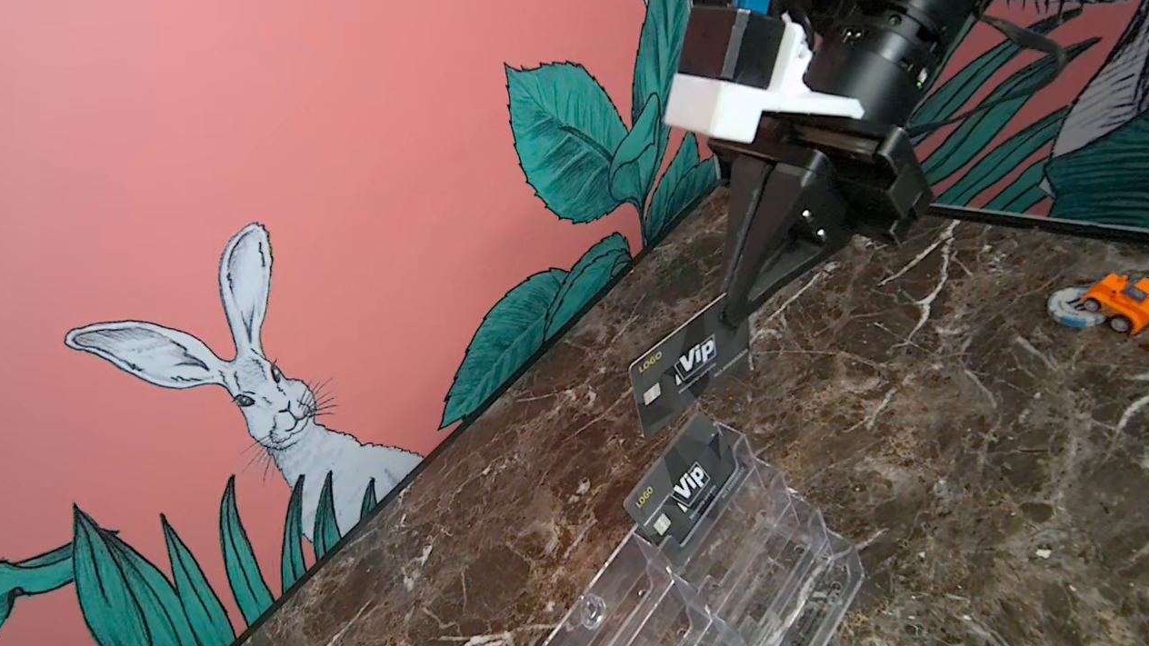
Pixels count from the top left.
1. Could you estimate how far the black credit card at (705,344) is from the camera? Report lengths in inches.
13.6 in.
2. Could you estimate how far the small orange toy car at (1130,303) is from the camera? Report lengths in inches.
18.4 in.
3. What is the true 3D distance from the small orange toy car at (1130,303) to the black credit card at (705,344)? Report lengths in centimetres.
37.9 cm.
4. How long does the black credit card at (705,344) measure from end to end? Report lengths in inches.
3.1 in.
